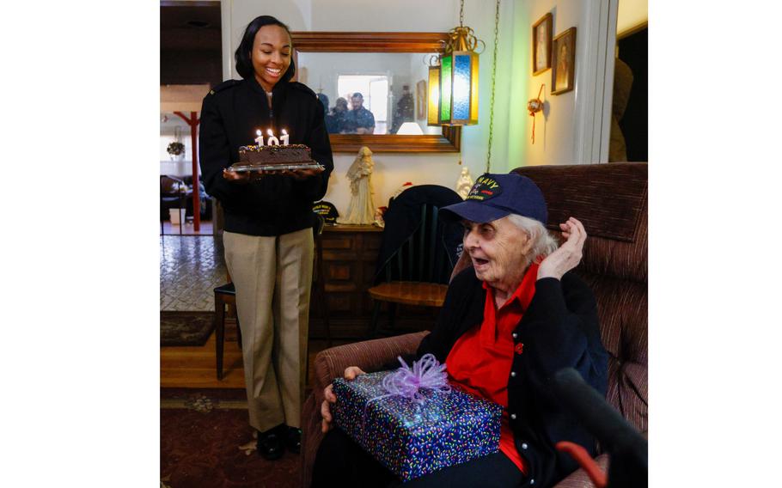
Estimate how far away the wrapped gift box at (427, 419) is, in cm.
120.8
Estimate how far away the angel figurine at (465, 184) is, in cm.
384.2
